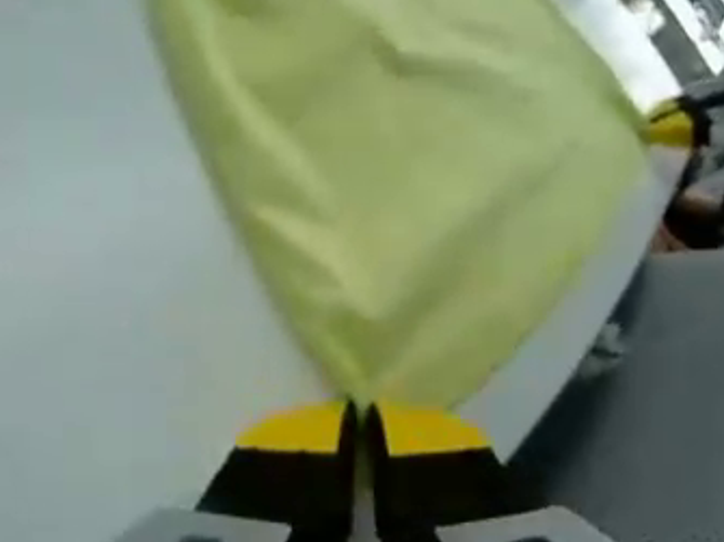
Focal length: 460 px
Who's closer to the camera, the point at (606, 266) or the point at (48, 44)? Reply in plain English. Measured from the camera, the closer of the point at (606, 266) and the point at (48, 44) is the point at (48, 44).
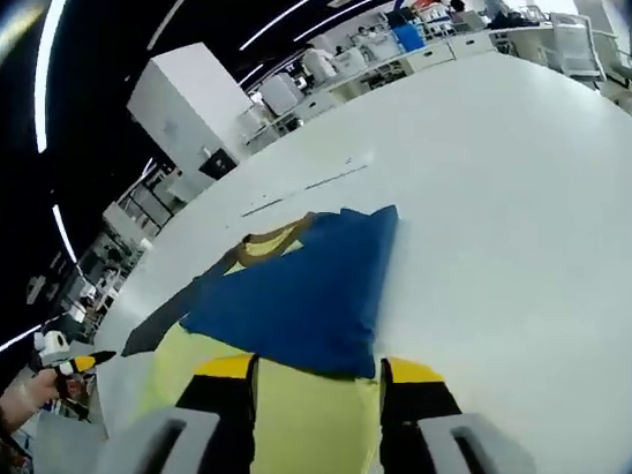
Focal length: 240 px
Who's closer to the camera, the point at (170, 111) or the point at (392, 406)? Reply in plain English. Measured from the camera, the closer of the point at (170, 111) and the point at (392, 406) is the point at (392, 406).
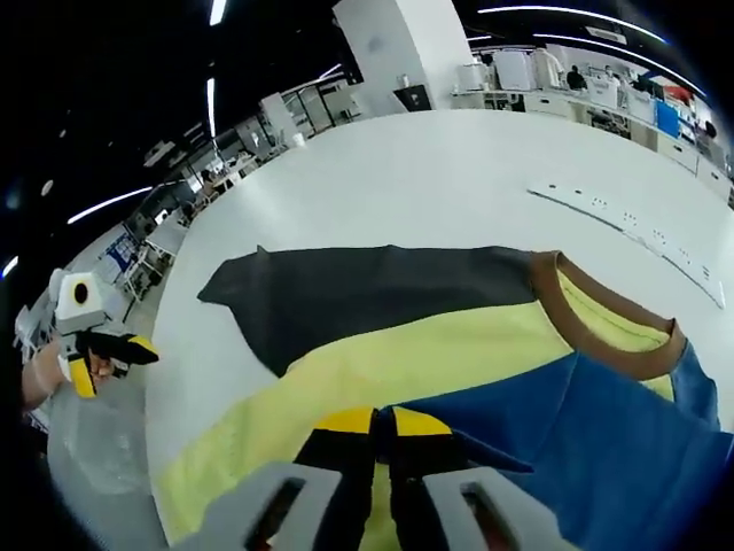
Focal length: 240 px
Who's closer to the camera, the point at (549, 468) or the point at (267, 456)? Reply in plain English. Measured from the camera, the closer of the point at (549, 468) and the point at (267, 456) is the point at (549, 468).
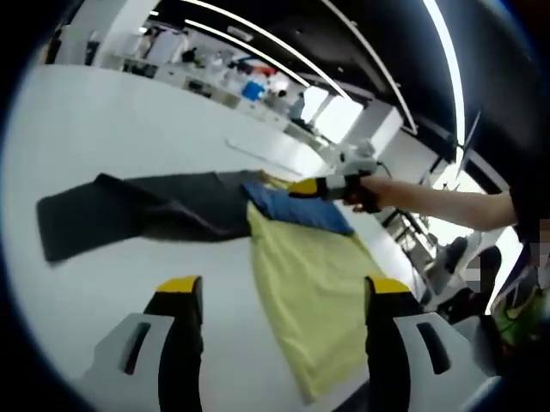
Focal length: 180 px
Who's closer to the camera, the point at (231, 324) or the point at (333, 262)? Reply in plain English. Measured from the camera, the closer of the point at (231, 324) and the point at (333, 262) is the point at (231, 324).
